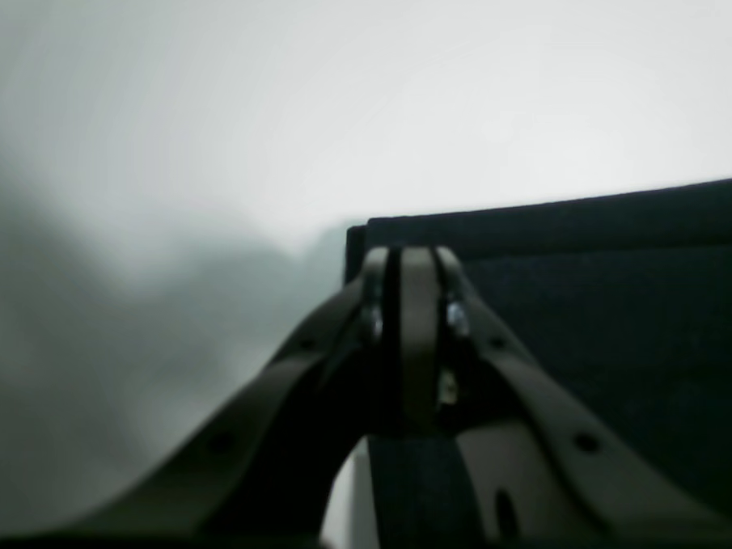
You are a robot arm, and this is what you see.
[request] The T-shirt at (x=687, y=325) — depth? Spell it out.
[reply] One hundred sixty-one millimetres.
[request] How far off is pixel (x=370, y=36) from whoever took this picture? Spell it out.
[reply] Two hundred twelve millimetres.
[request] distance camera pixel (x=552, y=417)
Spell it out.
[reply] Sixty-four millimetres.
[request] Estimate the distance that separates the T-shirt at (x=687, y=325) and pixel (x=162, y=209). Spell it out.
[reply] Two hundred forty-four millimetres.
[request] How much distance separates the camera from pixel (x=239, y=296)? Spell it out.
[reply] Two hundred twenty-three millimetres.
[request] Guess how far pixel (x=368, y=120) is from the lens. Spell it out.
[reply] Two hundred thirteen millimetres.
